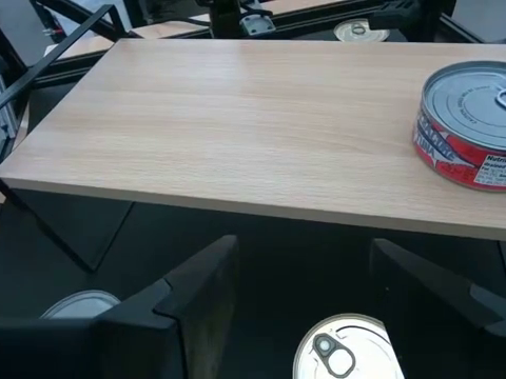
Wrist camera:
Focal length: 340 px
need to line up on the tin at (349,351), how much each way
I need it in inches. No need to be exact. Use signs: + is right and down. 2, 5
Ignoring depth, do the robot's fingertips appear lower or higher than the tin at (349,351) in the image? higher
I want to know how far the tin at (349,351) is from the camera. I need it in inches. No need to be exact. 10
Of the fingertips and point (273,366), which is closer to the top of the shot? the fingertips
